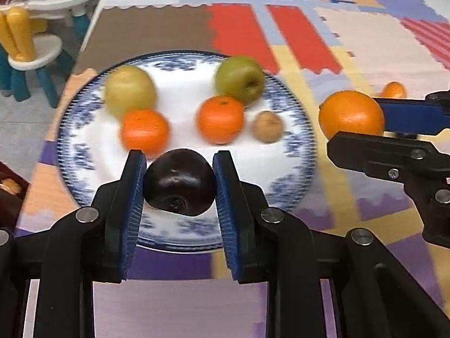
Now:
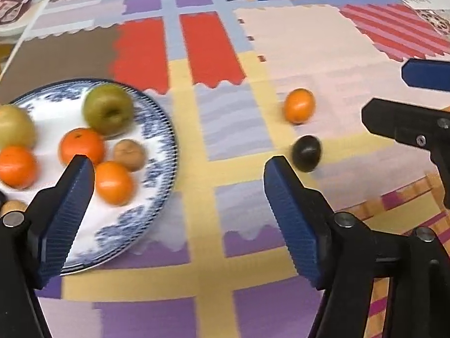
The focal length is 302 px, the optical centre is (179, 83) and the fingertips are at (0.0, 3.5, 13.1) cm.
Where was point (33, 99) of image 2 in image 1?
[141, 66]
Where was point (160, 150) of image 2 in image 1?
[294, 123]
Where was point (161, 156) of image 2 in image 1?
[297, 129]
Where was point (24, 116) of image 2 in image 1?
[148, 79]
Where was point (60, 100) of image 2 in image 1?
[172, 69]
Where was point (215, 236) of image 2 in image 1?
[350, 203]
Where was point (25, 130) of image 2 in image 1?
[151, 94]
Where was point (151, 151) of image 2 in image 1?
[286, 124]
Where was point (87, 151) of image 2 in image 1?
[232, 119]
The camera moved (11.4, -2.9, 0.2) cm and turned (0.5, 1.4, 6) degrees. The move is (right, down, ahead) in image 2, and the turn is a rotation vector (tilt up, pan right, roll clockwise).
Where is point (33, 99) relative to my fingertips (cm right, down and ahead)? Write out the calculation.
Same point in image 1: (141, 66)
Lens distortion: too large to triangulate
Depth: about 31.1 cm
Right of the camera: about -16.3 cm
Down from the camera: about 1.9 cm
From the fingertips = (right, down, depth) - fingertips = (-16.3, 1.9, 31.1) - (0.0, 3.5, 13.1) = (-16.3, -1.6, 18.0) cm
Is that point where the fingertips would close? no
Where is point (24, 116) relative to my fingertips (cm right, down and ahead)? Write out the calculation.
Same point in image 1: (148, 79)
Lens distortion: too large to triangulate
Depth: about 25.5 cm
Right of the camera: about -14.5 cm
Down from the camera: about 3.1 cm
From the fingertips = (right, down, depth) - fingertips = (-14.5, 3.1, 25.5) - (0.0, 3.5, 13.1) = (-14.5, -0.4, 12.4) cm
Is that point where the fingertips would close? no
